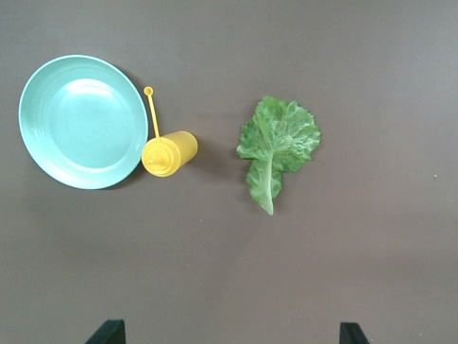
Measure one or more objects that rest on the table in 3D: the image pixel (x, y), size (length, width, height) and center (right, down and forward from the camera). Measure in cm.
1. yellow plastic bottle: [161, 156], [10.1, 4.4, 15.8], [-8.3, -5.3, 50.7] cm
2. green lettuce leaf: [280, 136], [15.2, 10.8, 3.4], [6.5, -3.4, 55.6] cm

